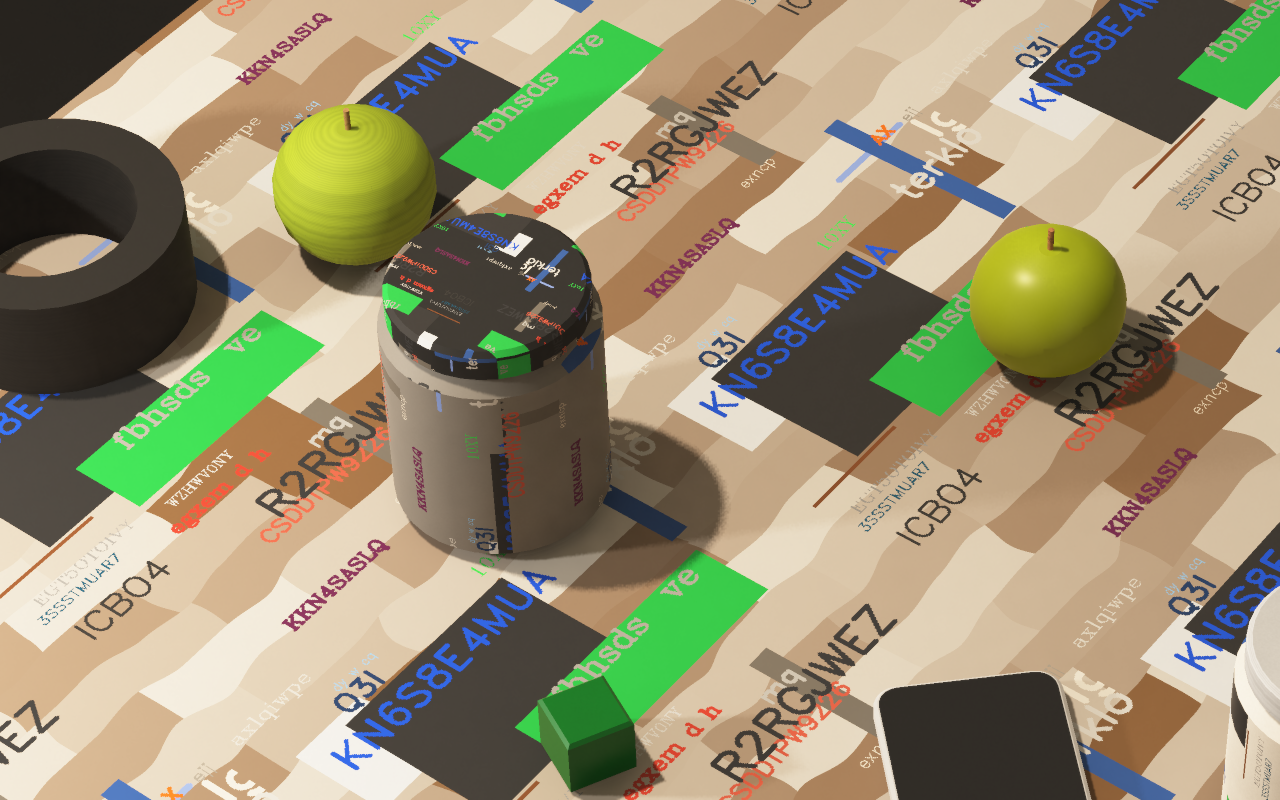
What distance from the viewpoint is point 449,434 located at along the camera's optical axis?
5.304 feet

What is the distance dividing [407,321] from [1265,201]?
402 mm

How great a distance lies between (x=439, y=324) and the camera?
5.247 ft

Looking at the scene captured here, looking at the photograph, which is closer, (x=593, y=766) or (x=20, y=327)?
(x=593, y=766)

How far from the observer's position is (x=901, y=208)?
5.898ft

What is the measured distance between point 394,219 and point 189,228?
0.105 metres

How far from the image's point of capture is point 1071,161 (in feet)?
5.953

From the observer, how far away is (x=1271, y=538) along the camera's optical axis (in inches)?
65.34

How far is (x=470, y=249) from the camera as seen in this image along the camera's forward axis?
1.627 meters

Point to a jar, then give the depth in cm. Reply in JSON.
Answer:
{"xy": [495, 383], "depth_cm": 159.9}

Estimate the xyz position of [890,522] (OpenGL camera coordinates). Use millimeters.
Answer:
(98, -48, -1673)

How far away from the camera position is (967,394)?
1720 mm

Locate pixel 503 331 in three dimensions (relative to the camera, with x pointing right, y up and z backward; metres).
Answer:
(-0.051, 0.026, -1.595)

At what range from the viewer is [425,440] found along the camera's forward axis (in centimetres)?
162.7

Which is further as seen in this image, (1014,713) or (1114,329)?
(1114,329)

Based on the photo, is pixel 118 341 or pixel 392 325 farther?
pixel 118 341

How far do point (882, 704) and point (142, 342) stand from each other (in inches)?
13.92

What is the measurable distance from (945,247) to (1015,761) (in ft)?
0.932
